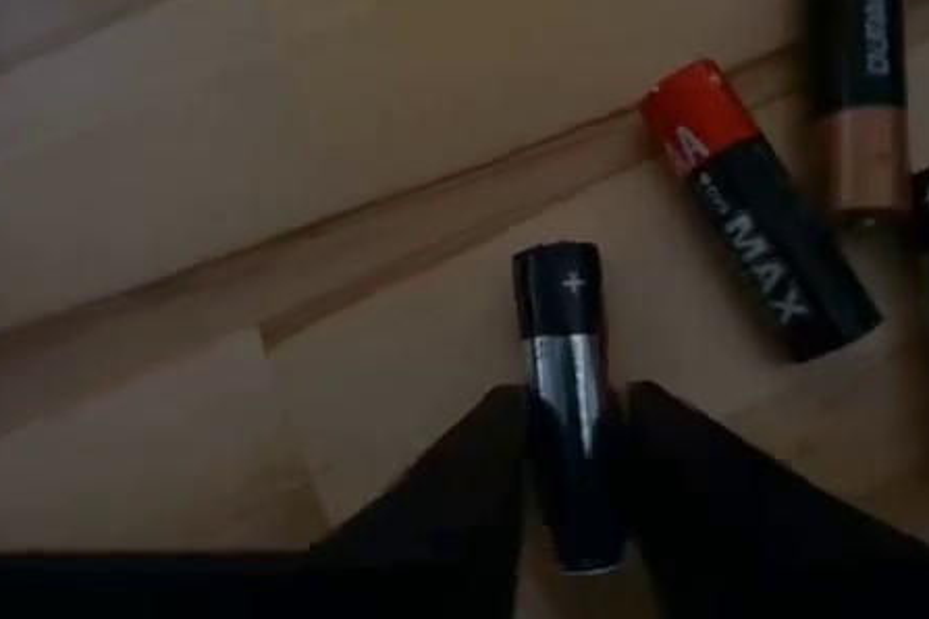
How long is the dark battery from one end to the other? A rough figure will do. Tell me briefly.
My estimate is 5 centimetres.

